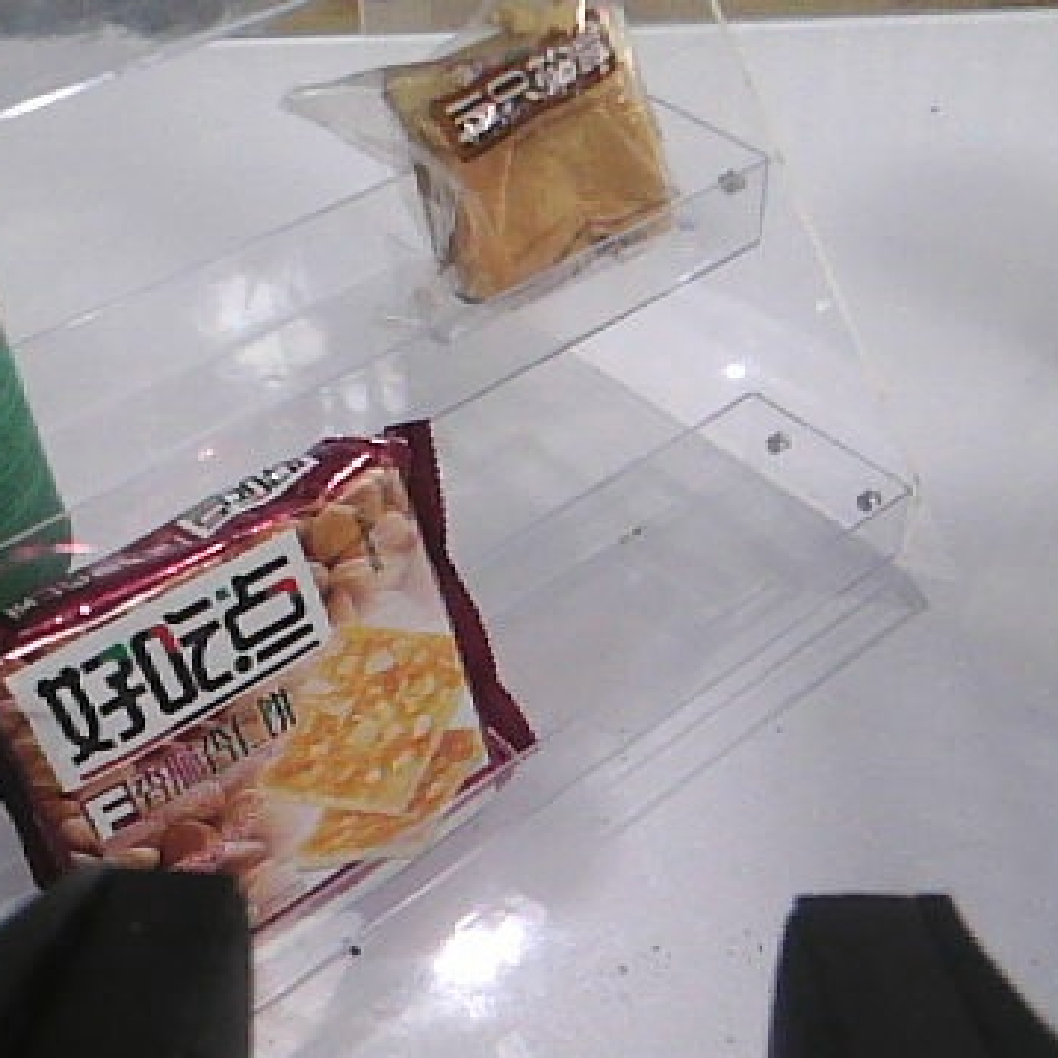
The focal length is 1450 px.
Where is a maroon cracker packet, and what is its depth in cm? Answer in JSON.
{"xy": [264, 695], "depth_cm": 37.8}
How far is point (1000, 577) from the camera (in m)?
0.524
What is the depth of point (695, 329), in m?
0.635
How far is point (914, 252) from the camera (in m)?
0.669
